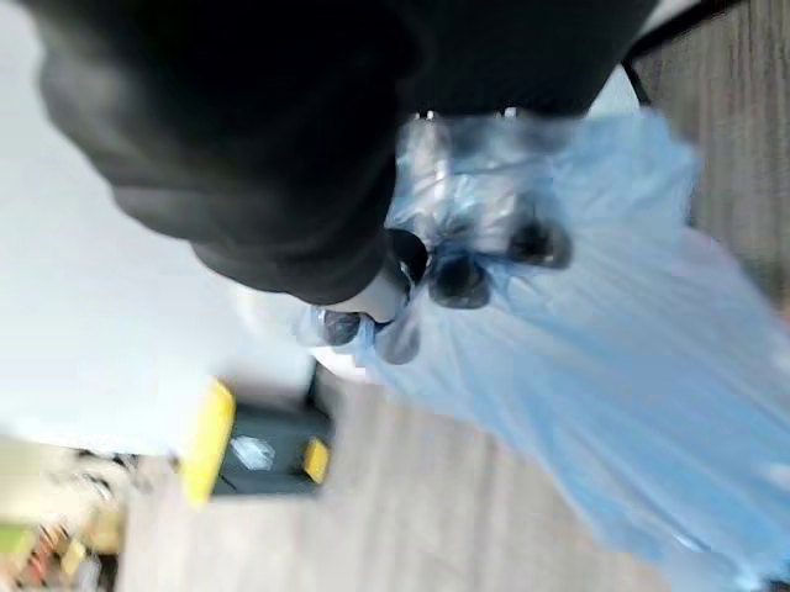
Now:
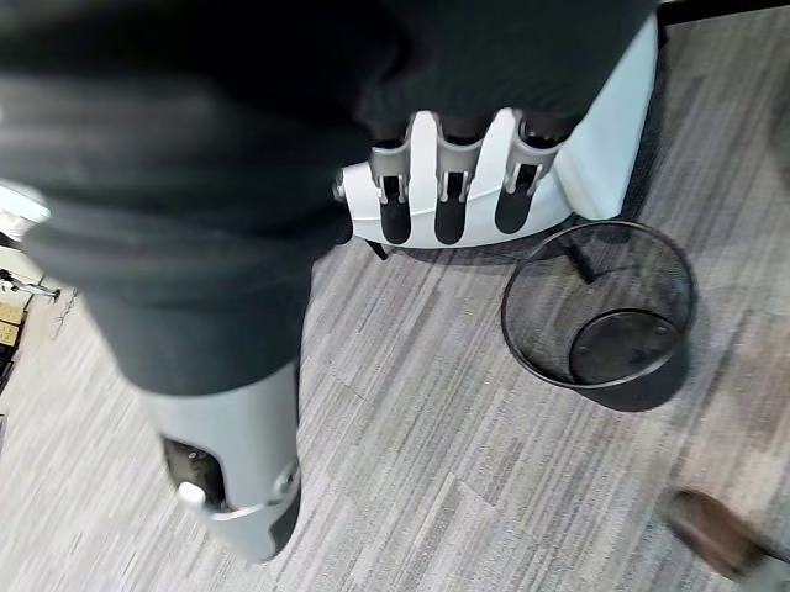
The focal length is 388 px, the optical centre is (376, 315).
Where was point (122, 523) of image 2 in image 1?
out of view
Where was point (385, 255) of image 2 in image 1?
hidden
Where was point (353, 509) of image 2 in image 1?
out of view
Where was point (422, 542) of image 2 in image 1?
out of view
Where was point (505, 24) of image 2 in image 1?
on the gripper
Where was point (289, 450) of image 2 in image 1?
on the gripper
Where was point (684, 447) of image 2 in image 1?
out of view
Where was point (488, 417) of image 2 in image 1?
out of view
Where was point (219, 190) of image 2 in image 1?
on the gripper
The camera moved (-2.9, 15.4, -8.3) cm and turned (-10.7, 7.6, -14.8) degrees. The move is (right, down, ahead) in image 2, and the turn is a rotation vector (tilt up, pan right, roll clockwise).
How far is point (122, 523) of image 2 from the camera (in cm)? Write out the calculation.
In image 1: out of view, so can't triangulate
Depth ≈ 136.3 cm
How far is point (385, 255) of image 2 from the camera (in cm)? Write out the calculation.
In image 1: hidden, so can't triangulate
Depth ≈ 106.5 cm
